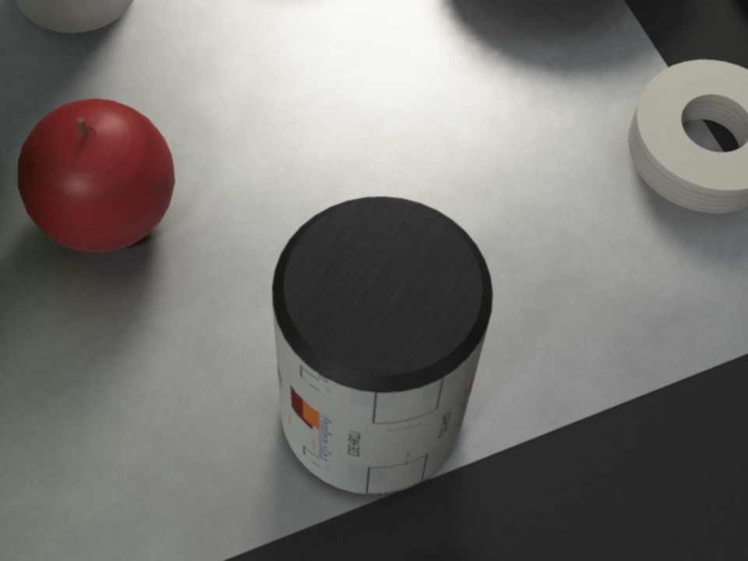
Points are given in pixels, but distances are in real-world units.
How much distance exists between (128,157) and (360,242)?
5.03 inches

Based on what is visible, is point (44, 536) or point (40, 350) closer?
point (44, 536)

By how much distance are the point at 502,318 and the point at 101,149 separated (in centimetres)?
18.1

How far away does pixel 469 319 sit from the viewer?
16.08 inches

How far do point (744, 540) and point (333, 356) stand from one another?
198 millimetres

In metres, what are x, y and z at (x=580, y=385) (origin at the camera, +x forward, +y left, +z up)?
(0.519, -0.086, -0.044)

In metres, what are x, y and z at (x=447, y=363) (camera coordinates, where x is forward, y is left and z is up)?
(0.402, -0.024, -0.027)

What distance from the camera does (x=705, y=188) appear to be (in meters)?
0.546

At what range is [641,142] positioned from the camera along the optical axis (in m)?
0.558

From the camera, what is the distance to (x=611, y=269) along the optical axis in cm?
54.6

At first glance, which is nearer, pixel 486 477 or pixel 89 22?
pixel 486 477

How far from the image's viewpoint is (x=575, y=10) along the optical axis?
61.5cm

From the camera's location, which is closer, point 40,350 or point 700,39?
point 40,350

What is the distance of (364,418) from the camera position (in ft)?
1.377

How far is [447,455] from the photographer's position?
0.492m

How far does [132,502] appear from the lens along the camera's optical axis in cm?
48.8

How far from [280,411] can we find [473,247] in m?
0.119
